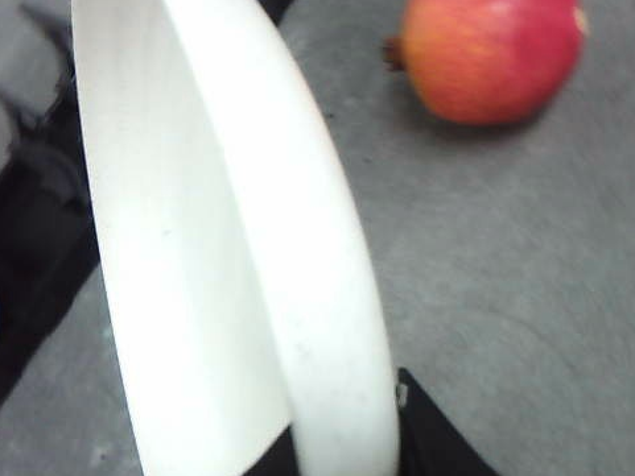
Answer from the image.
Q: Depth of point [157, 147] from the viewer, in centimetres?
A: 20.5
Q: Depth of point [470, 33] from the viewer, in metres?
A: 0.238
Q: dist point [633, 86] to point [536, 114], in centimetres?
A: 4.3
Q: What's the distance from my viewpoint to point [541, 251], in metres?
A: 0.252
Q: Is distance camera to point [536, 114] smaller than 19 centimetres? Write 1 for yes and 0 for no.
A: 0
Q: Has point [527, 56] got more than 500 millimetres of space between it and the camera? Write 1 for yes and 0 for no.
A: 0
